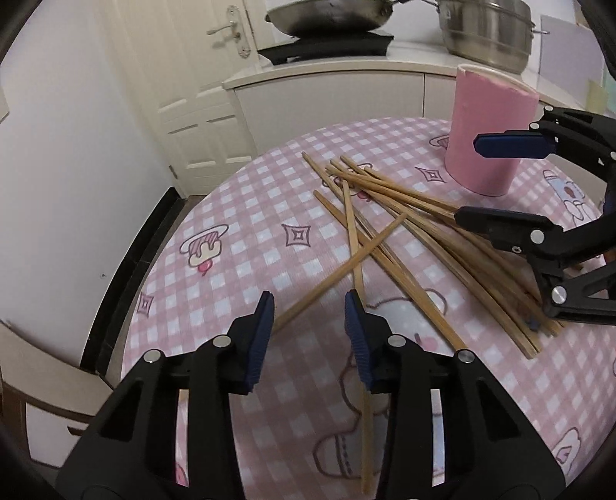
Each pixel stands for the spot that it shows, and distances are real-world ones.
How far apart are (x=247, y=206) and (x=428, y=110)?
1.266ft

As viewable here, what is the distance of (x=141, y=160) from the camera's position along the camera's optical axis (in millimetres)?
1169

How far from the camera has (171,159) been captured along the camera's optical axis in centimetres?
127.6

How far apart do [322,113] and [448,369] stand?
470 millimetres

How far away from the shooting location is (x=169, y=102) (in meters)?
0.940

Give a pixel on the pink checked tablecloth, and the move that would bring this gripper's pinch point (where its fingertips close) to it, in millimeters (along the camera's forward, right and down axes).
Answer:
(230, 239), offset (72, -70, -33)

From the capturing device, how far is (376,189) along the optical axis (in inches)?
7.85

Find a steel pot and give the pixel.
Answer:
[489, 34]

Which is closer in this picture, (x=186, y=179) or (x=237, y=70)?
(x=237, y=70)

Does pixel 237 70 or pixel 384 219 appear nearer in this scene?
pixel 384 219

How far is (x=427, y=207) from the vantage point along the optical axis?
6.89 inches

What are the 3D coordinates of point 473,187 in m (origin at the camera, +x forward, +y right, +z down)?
(0.184, 0.156, -0.047)

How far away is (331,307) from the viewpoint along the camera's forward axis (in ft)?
0.486

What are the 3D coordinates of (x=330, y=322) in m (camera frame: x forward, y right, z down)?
(0.142, 0.013, 0.053)

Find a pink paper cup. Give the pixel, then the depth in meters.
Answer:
[489,127], 0.135 meters

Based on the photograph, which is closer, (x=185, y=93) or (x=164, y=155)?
(x=185, y=93)

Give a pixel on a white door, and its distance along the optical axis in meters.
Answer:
(200, 115), 0.997 meters

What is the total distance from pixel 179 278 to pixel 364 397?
172 mm

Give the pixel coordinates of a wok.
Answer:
(330, 15)

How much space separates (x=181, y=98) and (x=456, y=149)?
1243mm

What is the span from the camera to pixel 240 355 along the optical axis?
0.071 meters

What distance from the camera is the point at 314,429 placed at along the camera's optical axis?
10.0cm
